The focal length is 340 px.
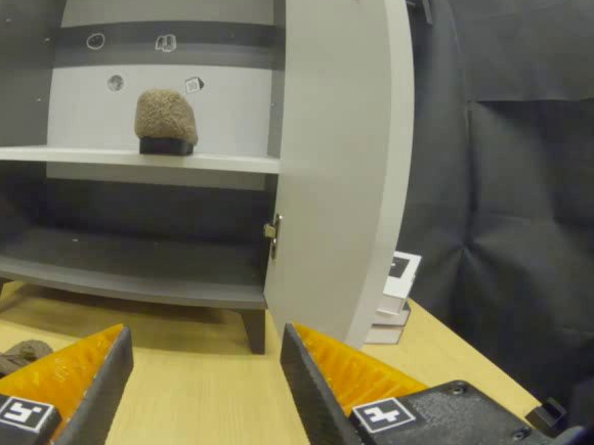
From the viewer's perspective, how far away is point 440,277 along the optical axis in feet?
3.816

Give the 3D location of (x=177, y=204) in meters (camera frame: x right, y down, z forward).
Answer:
(-0.237, -0.041, 0.625)

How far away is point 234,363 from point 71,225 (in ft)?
1.526

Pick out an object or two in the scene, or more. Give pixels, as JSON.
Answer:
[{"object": "floor slipper", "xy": [13, 358]}]

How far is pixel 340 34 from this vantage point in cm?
19.5

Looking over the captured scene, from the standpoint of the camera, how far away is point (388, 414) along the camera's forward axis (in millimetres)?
76

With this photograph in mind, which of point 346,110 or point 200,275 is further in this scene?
point 200,275

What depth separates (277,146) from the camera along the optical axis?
1.759 feet

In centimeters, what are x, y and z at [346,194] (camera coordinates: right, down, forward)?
(3.2, -1.9, 20.5)

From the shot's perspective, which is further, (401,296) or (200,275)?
(401,296)

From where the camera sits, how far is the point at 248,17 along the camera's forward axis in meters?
0.563

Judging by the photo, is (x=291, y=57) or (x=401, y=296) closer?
(x=291, y=57)

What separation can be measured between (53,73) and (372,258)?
2.487 ft

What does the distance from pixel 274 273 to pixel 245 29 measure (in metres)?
0.556

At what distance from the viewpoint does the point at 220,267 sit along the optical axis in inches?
19.62

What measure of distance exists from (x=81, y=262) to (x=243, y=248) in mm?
290

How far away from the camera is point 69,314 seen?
439 millimetres

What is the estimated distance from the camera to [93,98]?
54.6 centimetres
